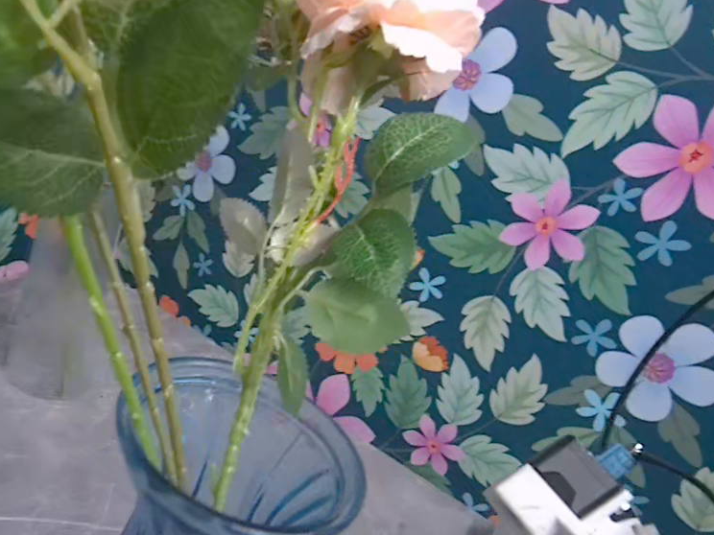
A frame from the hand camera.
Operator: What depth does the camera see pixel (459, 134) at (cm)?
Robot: ~29.7 cm
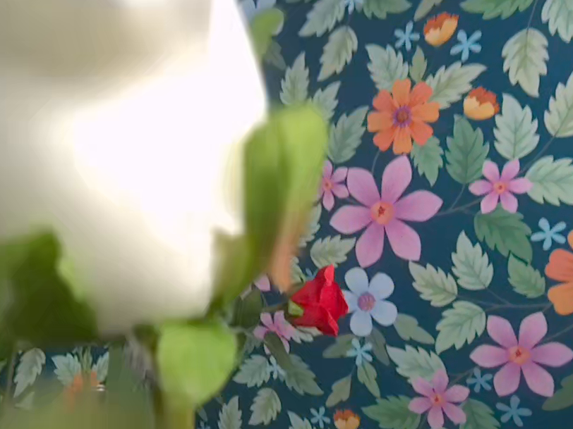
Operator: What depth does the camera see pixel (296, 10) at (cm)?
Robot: ~73.3 cm
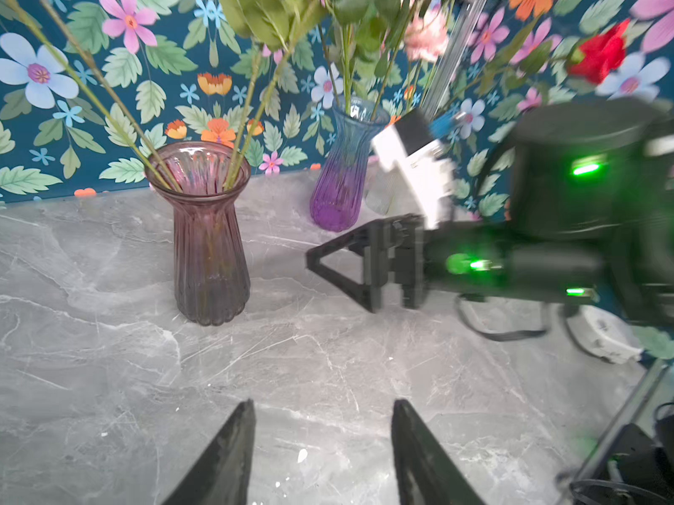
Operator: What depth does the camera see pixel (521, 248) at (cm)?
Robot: ~19.8 cm
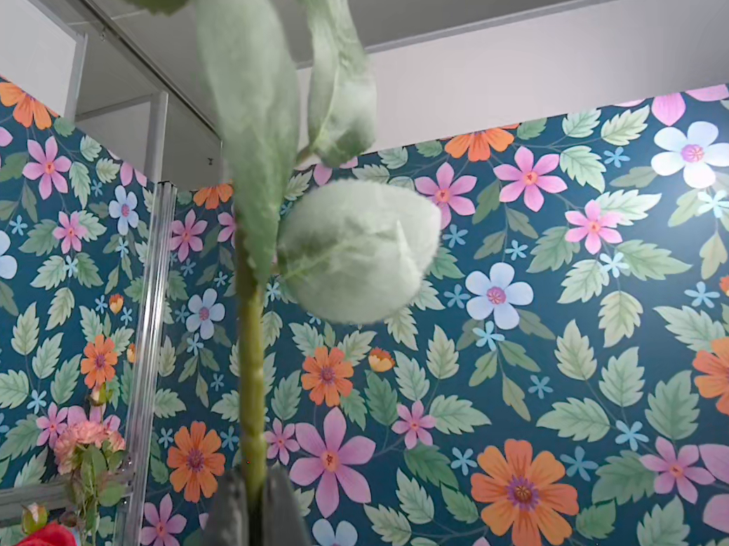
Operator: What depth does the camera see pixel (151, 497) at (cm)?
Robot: ~81.0 cm
